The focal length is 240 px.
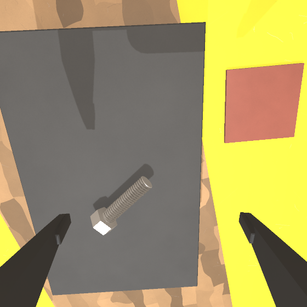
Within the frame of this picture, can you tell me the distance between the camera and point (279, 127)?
0.923 ft

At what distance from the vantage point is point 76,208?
0.202 metres

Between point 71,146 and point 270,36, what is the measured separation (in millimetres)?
227

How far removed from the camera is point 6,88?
0.541ft

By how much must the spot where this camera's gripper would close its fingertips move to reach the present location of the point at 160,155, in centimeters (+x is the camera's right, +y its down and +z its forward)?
(0.5, -3.5, 5.1)

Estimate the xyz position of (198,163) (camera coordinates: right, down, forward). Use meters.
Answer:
(0.036, 0.008, 0.191)

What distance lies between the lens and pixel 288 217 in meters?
0.335

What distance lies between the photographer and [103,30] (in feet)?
0.506

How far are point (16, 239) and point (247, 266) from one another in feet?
1.106

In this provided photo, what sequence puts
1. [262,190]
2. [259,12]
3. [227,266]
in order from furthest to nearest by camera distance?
1. [227,266]
2. [262,190]
3. [259,12]

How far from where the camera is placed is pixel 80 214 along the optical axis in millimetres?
205

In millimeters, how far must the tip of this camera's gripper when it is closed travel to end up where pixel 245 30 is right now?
217

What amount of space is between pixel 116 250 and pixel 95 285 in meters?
0.049

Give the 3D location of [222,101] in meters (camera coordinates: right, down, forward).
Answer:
(0.079, -0.059, 0.272)

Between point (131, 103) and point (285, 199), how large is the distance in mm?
265

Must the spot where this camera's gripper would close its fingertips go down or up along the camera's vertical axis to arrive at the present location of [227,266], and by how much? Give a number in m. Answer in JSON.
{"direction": "down", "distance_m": 0.136}

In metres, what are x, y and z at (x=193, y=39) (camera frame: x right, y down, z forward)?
(0.027, -0.075, 0.158)

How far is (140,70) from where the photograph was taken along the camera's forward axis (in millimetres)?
164

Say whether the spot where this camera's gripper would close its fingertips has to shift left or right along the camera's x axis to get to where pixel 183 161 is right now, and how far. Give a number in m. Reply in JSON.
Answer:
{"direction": "right", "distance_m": 0.023}

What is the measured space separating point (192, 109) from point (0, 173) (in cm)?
25.1

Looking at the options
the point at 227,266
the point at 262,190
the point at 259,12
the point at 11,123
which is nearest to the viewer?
the point at 11,123

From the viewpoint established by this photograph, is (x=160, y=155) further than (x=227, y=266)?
No

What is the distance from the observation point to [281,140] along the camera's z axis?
0.292 meters

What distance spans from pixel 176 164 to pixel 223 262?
0.795ft

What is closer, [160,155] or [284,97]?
[160,155]

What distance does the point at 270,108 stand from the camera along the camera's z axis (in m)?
0.273

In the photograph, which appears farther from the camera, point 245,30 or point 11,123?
point 245,30
